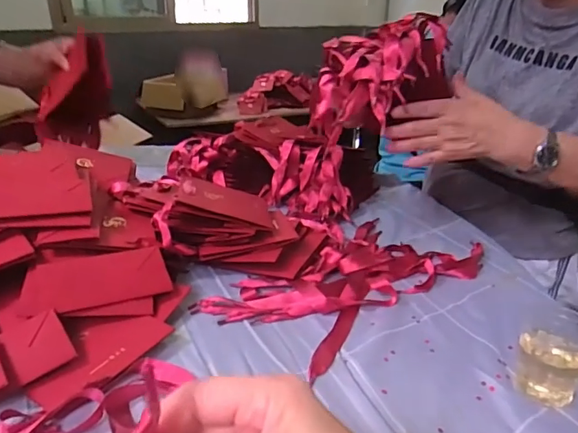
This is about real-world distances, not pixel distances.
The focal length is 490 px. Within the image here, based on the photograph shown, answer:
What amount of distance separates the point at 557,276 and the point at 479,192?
0.20m

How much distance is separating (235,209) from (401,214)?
12.34 inches

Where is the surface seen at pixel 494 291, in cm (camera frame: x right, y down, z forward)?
(26.7, 9.7, 63.2)

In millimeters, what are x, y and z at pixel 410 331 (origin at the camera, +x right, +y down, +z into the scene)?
(139, 133, 560)

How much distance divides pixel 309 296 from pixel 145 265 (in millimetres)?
202

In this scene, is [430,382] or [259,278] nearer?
[430,382]

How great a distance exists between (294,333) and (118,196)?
0.34m

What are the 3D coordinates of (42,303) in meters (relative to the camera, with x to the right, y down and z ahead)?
(-0.267, 0.094, 0.528)

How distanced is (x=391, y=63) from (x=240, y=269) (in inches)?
13.35

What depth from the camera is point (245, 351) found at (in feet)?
1.74

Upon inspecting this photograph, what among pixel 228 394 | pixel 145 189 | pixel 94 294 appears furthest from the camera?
pixel 145 189

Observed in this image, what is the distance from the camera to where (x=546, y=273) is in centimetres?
83.2

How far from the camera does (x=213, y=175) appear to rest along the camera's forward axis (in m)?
0.87

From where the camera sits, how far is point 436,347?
0.53 metres

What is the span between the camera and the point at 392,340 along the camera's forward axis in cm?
54.7

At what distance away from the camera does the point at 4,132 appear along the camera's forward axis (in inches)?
79.22

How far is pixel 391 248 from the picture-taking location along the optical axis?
0.71m

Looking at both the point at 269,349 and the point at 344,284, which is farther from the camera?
the point at 344,284

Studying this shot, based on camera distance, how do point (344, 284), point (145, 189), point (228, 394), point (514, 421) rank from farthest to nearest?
point (145, 189) → point (344, 284) → point (514, 421) → point (228, 394)

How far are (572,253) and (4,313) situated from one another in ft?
2.73

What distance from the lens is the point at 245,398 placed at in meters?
0.20

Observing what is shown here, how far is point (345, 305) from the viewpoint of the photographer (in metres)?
0.60

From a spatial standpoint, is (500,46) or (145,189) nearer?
(145,189)
